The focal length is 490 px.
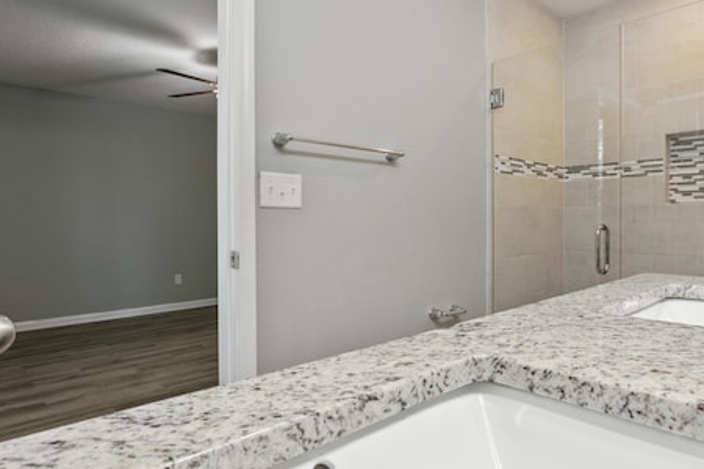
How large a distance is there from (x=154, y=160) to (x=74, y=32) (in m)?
2.47

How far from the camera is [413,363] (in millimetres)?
627

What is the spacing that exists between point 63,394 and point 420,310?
226 centimetres

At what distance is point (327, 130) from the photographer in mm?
1819

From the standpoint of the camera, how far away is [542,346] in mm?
692

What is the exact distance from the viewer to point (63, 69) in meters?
4.24

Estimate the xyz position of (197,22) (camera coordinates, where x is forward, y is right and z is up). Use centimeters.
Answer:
(317, -99, 137)

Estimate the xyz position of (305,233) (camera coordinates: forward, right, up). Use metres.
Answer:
(1.76, -0.16, 0.01)

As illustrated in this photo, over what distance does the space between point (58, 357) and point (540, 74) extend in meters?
3.95

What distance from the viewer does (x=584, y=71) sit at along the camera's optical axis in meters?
2.80

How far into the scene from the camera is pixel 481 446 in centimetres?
60

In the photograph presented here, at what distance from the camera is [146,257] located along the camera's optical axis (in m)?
5.70

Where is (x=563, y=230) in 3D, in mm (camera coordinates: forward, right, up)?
(2851, 1239, 26)

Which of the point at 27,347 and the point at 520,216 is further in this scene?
the point at 27,347

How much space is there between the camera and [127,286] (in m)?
5.53

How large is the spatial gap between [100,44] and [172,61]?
538 mm

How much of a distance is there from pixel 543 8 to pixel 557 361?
2.97m

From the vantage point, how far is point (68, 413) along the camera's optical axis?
2.71 metres

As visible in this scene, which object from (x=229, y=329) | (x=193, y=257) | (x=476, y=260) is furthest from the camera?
(x=193, y=257)

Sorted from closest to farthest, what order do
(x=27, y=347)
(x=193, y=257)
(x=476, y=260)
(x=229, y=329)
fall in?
1. (x=229, y=329)
2. (x=476, y=260)
3. (x=27, y=347)
4. (x=193, y=257)

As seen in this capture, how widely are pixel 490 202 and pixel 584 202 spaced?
609 mm

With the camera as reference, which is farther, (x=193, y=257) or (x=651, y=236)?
(x=193, y=257)

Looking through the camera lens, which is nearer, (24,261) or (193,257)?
(24,261)
